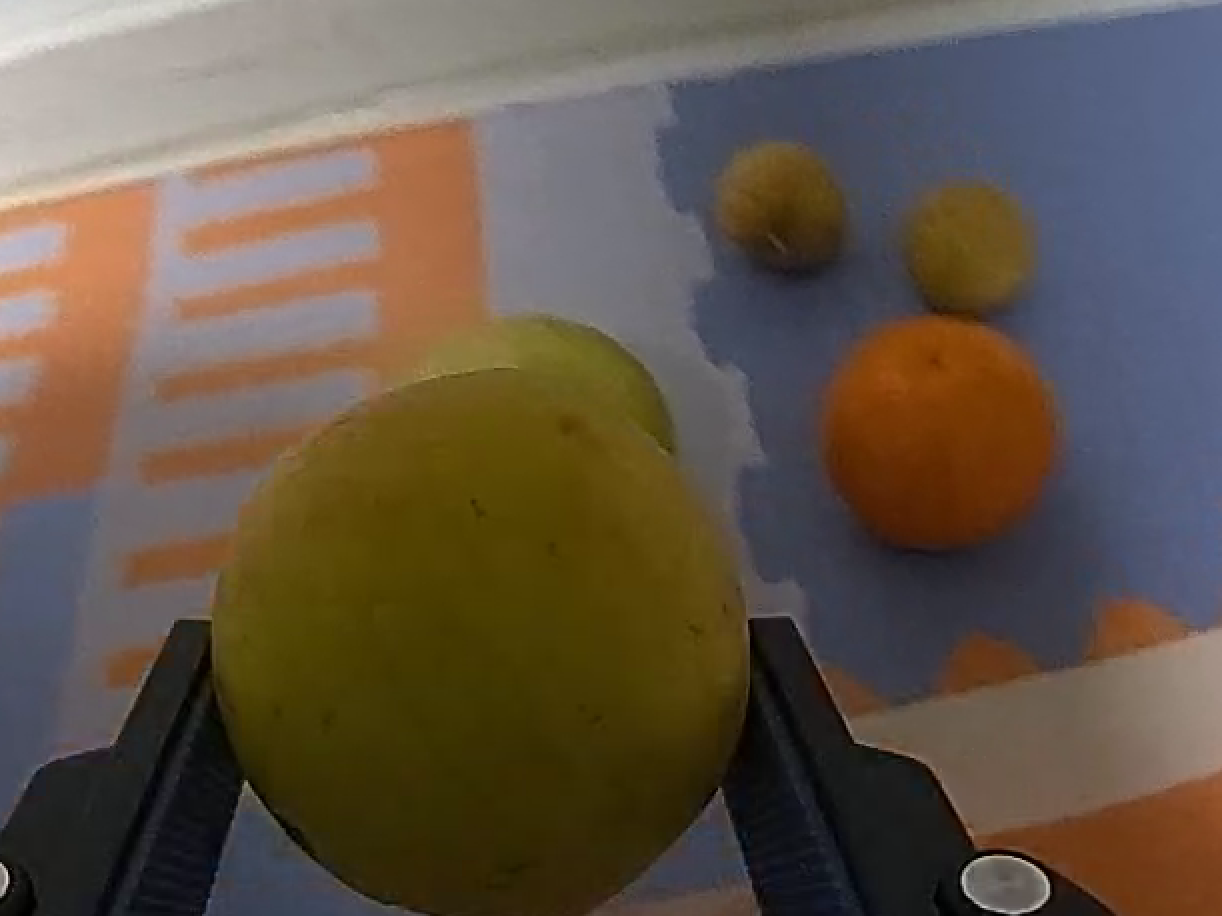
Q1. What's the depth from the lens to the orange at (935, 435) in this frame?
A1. The orange at (935, 435) lies at roughly 7.3 inches from the camera.

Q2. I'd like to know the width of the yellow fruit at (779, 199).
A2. Measured across, the yellow fruit at (779, 199) comes to 1.1 inches.

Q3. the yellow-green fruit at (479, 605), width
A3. The yellow-green fruit at (479, 605) has a width of 1.8 inches.

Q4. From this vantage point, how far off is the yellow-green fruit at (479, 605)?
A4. From the viewpoint of this photo, the yellow-green fruit at (479, 605) is 3.6 inches away.

